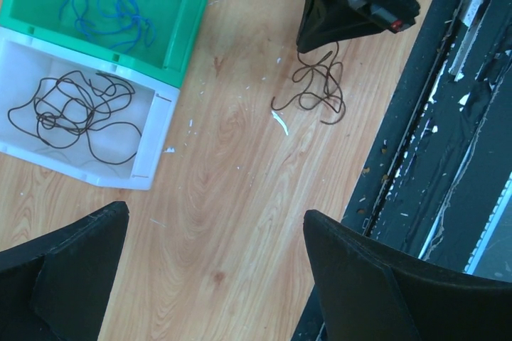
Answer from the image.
### what's the forward distance to the white plastic bin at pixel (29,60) from the fingertips along the tool axis
Reply in plain English.
Around 22.0 centimetres forward.

### How far left or right should I steer the arm to line up with the white plastic bin? Reply in plain English.
20.6 centimetres left, roughly.

